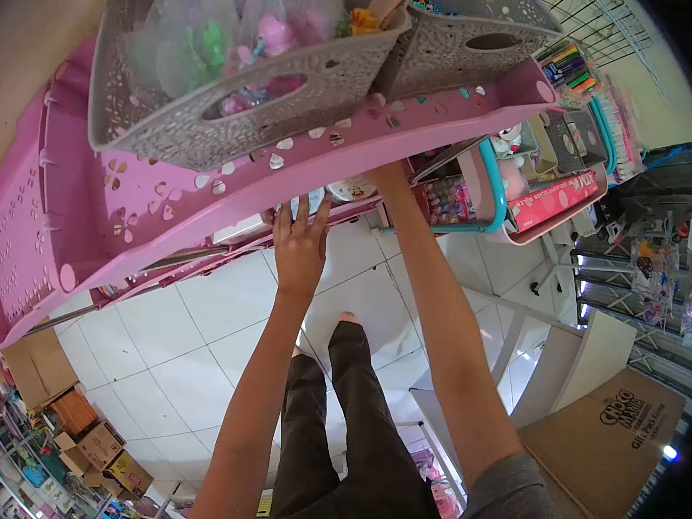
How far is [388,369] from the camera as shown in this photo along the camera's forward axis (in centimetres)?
90.0

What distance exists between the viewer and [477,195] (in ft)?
1.091

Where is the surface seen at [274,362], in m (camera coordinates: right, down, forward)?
(-0.079, 0.119, 0.283)

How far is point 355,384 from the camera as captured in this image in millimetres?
685

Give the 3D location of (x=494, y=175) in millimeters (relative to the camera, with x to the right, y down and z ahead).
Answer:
(176, -95, 265)

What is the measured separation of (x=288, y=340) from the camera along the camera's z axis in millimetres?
301

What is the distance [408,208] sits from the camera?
25.9cm

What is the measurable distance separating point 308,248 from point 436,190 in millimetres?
373

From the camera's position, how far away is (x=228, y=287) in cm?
122.9

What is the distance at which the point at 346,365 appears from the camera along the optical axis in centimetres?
82.1

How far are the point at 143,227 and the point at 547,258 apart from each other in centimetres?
147.1

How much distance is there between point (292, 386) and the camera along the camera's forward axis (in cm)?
84.7

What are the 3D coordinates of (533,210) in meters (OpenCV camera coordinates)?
(0.279, -0.068, 0.316)

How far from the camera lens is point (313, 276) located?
33.0 cm
